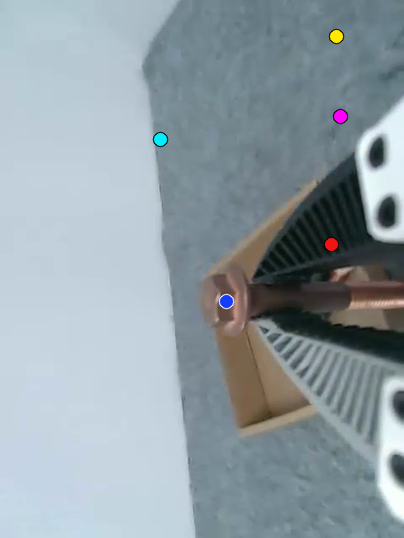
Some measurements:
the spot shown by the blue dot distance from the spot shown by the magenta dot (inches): 11
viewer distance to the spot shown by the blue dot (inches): 4
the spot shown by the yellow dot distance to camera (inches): 14
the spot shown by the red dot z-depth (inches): 3
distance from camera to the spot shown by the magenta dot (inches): 13
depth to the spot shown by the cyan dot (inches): 22
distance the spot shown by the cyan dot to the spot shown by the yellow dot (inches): 12
